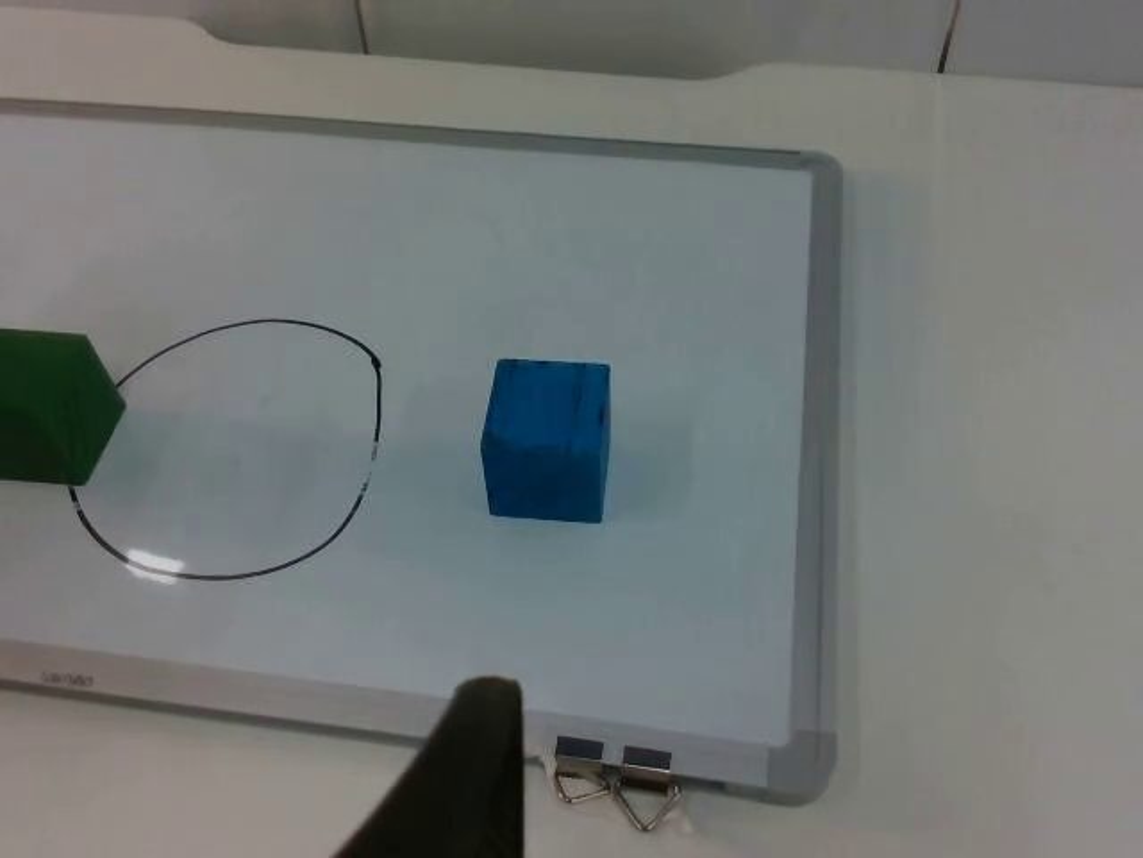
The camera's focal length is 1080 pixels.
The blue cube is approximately 5.1 cm in width.
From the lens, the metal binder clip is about 39.4 cm away.
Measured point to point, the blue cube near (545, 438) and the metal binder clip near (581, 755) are 12.1 cm apart.
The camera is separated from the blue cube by 43.0 cm.
